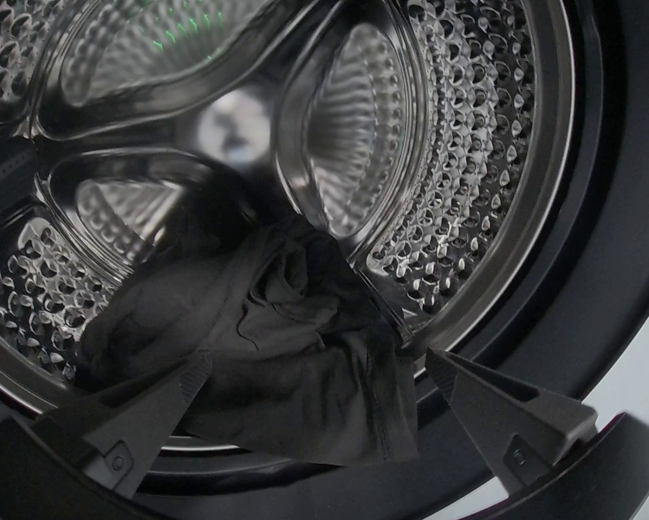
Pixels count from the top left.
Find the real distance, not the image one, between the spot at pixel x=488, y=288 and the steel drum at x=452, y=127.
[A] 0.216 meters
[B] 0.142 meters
[A] 0.216 meters

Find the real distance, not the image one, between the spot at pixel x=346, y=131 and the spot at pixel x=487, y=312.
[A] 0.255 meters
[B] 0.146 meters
[A] 0.255 meters

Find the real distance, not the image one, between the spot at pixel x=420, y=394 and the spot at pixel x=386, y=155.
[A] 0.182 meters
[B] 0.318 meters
[B] 0.318 meters

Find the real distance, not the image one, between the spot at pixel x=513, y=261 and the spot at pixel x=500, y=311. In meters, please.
0.030 meters

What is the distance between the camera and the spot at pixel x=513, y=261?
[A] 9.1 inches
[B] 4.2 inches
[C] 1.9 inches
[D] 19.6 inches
[B] 4.2 inches

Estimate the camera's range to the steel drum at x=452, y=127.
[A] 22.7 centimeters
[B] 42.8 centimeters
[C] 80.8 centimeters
[A] 22.7 centimeters

